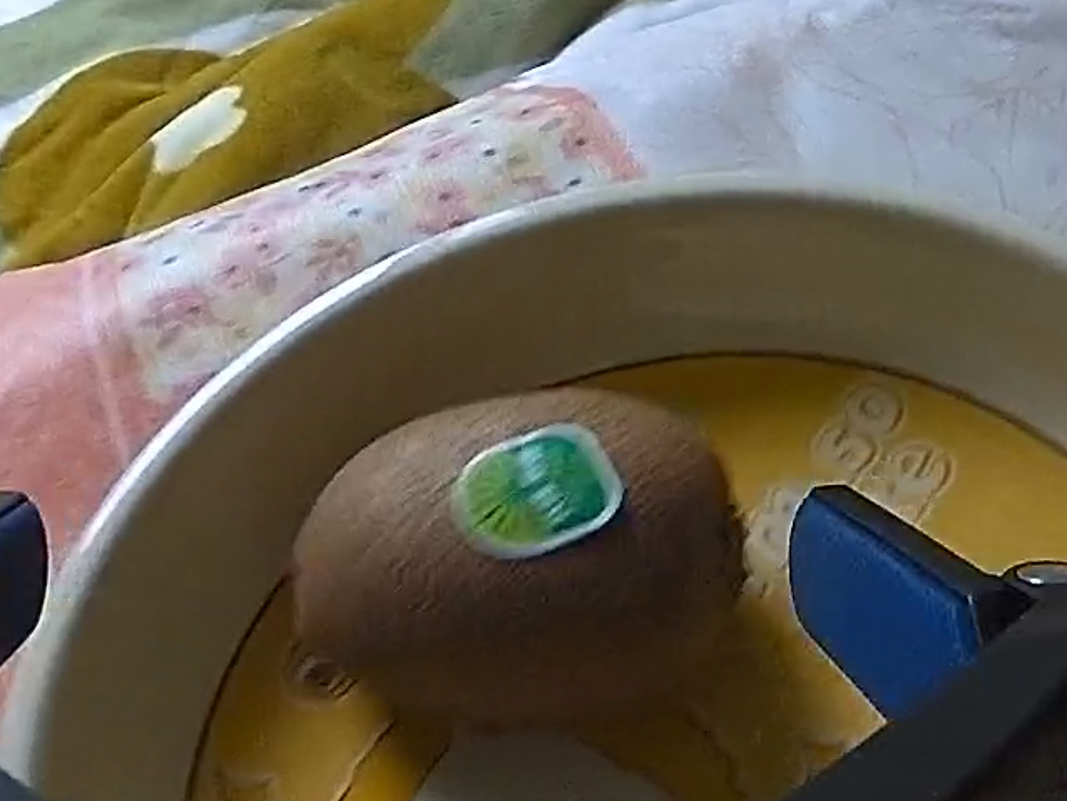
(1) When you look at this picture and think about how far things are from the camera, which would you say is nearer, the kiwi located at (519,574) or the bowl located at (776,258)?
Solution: Closer: the kiwi
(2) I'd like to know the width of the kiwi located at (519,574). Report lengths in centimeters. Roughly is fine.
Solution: About 6 cm, judging by the image.
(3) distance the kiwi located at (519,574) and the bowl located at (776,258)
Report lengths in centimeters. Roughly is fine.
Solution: Looks like 8 cm.
